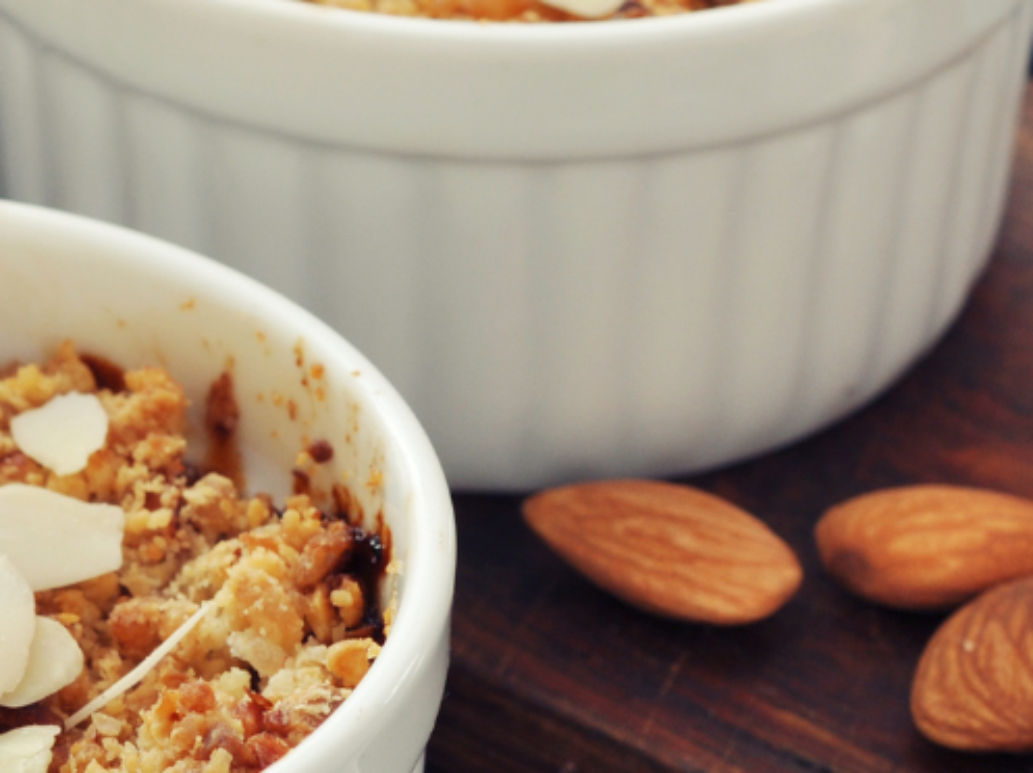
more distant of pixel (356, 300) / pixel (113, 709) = pixel (356, 300)
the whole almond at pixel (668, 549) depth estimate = 37 centimeters
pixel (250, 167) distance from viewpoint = 37 centimeters
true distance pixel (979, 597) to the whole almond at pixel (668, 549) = 3 centimeters
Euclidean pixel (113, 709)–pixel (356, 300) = 8 centimeters
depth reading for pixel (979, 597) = 36 centimeters
